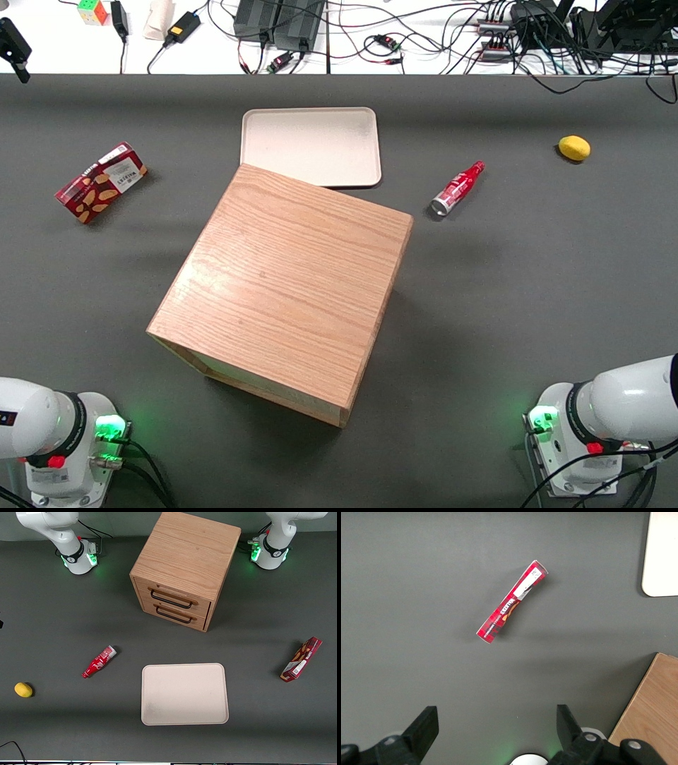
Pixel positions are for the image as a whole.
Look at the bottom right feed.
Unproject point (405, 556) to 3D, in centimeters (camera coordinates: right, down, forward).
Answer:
(-28.0, -22.5, 53.9)

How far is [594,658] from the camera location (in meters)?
0.59

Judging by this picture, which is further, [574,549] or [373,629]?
[373,629]

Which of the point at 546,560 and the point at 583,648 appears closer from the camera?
the point at 546,560

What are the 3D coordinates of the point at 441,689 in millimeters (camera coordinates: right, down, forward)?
(-220, 154, 644)

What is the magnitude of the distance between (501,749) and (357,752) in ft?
2.22

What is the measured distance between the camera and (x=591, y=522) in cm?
49.6

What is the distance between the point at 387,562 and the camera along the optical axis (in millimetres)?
545

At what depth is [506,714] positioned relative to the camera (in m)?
0.66

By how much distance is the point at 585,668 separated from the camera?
0.60m

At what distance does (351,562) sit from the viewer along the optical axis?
0.55 metres

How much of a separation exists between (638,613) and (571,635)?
0.616ft

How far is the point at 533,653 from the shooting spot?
59.6 cm

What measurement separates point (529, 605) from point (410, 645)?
0.37 metres

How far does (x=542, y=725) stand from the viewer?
66.1 centimetres

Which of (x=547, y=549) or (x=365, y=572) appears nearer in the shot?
(x=547, y=549)

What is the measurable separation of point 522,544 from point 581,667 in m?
0.38
